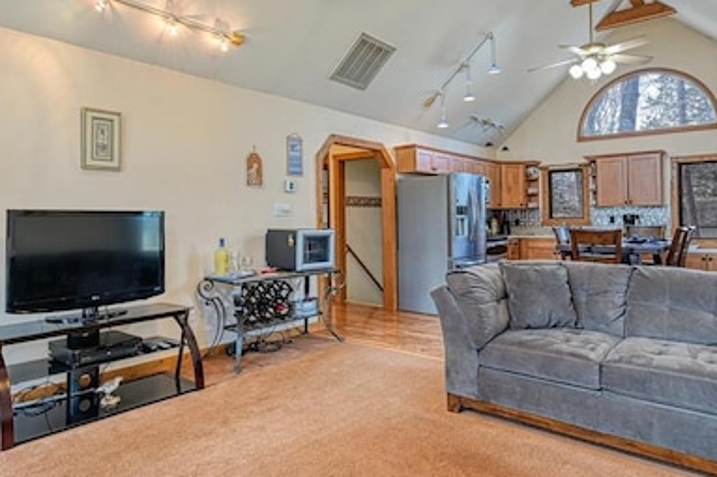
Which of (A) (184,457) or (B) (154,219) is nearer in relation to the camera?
(A) (184,457)

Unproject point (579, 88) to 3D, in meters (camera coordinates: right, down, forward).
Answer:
(3.56, -2.43, 8.23)

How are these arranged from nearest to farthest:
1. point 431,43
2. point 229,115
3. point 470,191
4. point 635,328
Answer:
point 635,328
point 229,115
point 431,43
point 470,191

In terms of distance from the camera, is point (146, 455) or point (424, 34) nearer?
point (146, 455)

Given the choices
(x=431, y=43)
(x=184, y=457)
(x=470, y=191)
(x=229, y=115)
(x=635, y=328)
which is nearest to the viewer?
(x=184, y=457)

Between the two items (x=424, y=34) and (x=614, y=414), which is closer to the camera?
(x=614, y=414)

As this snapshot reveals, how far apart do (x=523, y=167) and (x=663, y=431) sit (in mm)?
6680

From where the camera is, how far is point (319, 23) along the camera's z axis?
4.49 m

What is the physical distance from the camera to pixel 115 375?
383 cm

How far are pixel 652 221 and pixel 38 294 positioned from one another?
315 inches

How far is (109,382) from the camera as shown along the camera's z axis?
3717 mm

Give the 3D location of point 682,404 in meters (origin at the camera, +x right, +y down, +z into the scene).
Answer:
(1.56, 0.80, 2.50)

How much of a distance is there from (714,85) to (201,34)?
23.3 feet

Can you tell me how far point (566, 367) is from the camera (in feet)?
9.22

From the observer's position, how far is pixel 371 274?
24.1 feet

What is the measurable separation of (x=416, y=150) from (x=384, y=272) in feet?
5.51

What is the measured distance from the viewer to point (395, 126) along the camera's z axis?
6730mm

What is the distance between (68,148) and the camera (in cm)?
356

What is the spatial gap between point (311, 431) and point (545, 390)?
1.36 m

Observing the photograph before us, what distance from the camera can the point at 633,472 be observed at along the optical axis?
98.9 inches

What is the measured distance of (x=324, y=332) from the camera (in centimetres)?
549

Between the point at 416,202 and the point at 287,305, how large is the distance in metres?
2.59

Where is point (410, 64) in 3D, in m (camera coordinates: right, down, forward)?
(0.58, -1.97, 5.69)
